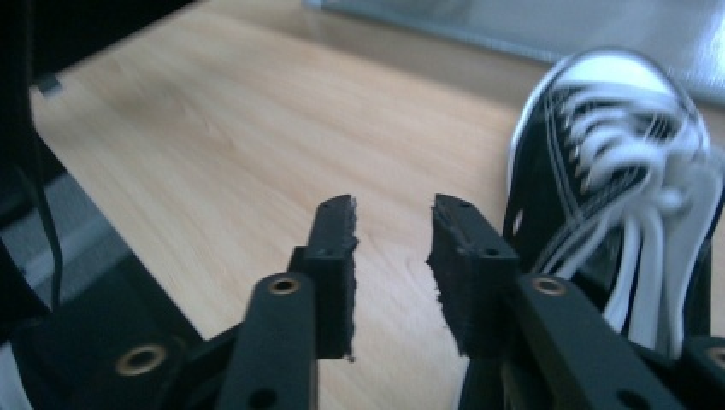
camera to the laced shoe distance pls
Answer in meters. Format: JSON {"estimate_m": 0.110}
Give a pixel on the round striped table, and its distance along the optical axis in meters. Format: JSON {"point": null, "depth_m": null}
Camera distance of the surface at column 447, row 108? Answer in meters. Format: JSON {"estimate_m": 0.275}
